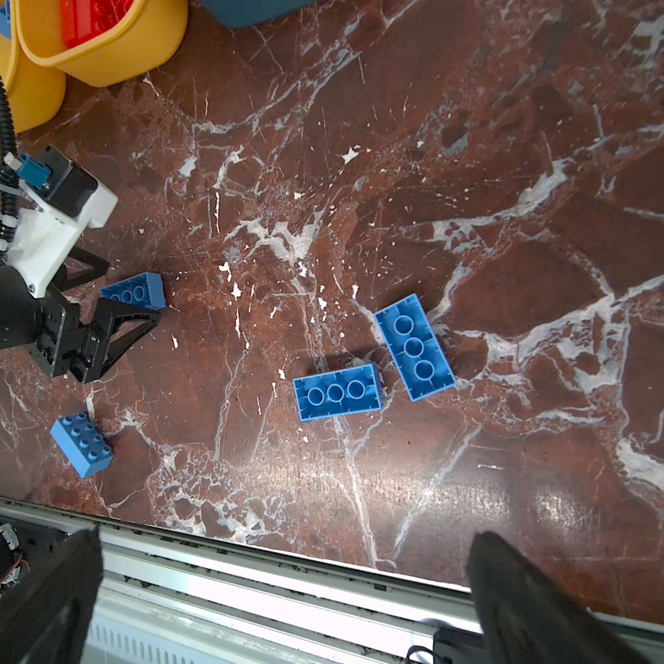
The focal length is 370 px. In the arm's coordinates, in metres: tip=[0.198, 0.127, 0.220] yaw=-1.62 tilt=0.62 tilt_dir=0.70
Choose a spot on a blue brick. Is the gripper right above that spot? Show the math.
Blue brick: at (413, 344)
Spot straight below the gripper: (395, 397)
Gap right in the picture ≈ 0.014 m
Gap up in the picture ≈ 0.039 m
Picture right, in the arm's axes = (cos(yaw), sin(yaw)) = (cos(-1.62), sin(-1.62)) = (-0.049, -0.999)
Picture up, in the arm's axes = (-sin(yaw), cos(yaw)) = (0.999, -0.049)
Move = gap right × picture right + gap up × picture up = 0.014 × (-0.049, -0.999) + 0.039 × (0.999, -0.049) = (0.038, -0.016) m
Goal = tip + move = (0.198, 0.127) + (0.038, -0.016) = (0.236, 0.111) m
Length of the move = √(0.038² + (-0.016)²) = 0.041 m
Lined up (within 0.02 m)? 0.041 ≥ 0.02, so no
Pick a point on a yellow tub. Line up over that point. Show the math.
Yellow tub: at (136, 45)
Spot straight below the gripper: (395, 397)
Gap right in the picture ≈ -0.211 m
Gap up in the picture ≈ 0.279 m
Picture right, in the arm's axes = (cos(yaw), sin(yaw)) = (cos(-1.62), sin(-1.62)) = (-0.049, -0.999)
Picture up, in the arm's axes = (-sin(yaw), cos(yaw)) = (0.999, -0.049)
Move = gap right × picture right + gap up × picture up = -0.211 × (-0.049, -0.999) + 0.279 × (0.999, -0.049) = (0.289, 0.197) m
Goal = tip + move = (0.198, 0.127) + (0.289, 0.197) = (0.487, 0.324) m
Length of the move = √(0.289² + 0.197²) = 0.350 m
Lined up before moving (within 0.02 m)? 0.350 ≥ 0.02, so no
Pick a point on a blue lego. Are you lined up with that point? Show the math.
Blue lego: at (73, 432)
Spot straight below the gripper: (395, 397)
Gap right in the picture ≈ -0.323 m
Gap up in the picture ≈ -0.054 m
Picture right, in the arm's axes = (cos(yaw), sin(yaw)) = (cos(-1.62), sin(-1.62)) = (-0.049, -0.999)
Picture up, in the arm's axes = (-sin(yaw), cos(yaw)) = (0.999, -0.049)
Move = gap right × picture right + gap up × picture up = -0.323 × (-0.049, -0.999) + (-0.054) × (0.999, -0.049) = (-0.038, 0.325) m
Goal = tip + move = (0.198, 0.127) + (-0.038, 0.325) = (0.160, 0.452) m
Length of the move = √((-0.038)² + 0.325²) = 0.327 m
Lined up (within 0.02 m)? 0.327 ≥ 0.02, so no
